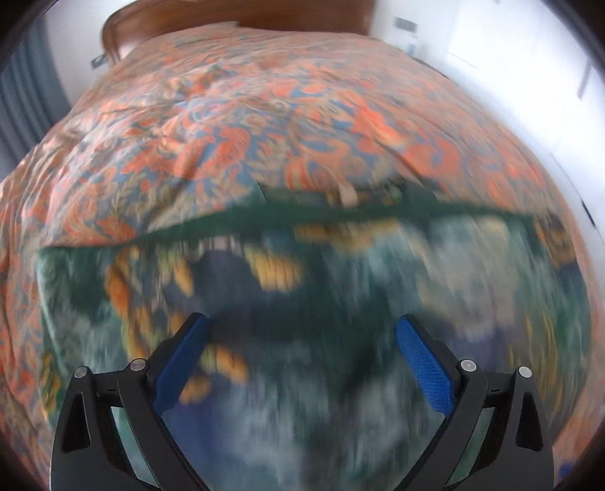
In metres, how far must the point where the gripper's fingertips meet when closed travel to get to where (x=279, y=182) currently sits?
0.136

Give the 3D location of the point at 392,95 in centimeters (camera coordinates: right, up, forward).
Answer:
(18.3, 30.7, 36.5)

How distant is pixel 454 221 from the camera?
13.4cm

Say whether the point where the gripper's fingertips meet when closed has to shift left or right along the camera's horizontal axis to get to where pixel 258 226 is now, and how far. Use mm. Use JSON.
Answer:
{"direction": "left", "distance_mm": 23}

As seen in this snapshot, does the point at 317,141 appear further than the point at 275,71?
No

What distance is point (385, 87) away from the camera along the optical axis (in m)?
0.399

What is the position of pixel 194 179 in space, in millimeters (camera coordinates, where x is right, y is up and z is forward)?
(-110, 72, 218)

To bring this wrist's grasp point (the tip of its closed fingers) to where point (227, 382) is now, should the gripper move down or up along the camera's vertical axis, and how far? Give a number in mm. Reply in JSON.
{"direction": "down", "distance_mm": 27}

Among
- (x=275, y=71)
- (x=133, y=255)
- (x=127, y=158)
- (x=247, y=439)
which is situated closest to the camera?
(x=247, y=439)

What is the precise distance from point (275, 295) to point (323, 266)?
0.090ft

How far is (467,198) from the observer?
9.29 inches

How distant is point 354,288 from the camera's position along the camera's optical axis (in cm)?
11.0

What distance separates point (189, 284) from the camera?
112 millimetres

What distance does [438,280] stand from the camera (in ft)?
0.365

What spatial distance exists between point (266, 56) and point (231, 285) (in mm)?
747

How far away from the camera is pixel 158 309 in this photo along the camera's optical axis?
10.5 centimetres

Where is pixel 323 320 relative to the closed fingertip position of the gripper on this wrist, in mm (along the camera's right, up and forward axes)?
(11, 2, -27)

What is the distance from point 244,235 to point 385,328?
86 mm

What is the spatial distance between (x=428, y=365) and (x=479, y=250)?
3.84 inches

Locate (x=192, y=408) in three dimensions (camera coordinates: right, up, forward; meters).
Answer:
(-0.051, -0.076, 0.083)

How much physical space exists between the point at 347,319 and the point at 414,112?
391 millimetres

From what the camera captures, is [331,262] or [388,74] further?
[388,74]

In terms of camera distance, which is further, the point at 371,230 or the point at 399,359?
the point at 371,230

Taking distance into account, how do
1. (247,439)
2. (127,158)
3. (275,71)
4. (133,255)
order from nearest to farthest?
1. (247,439)
2. (133,255)
3. (127,158)
4. (275,71)

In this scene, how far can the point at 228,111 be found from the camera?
0.283 meters

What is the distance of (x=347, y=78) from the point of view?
41.2 cm

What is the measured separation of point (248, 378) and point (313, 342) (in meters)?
0.034
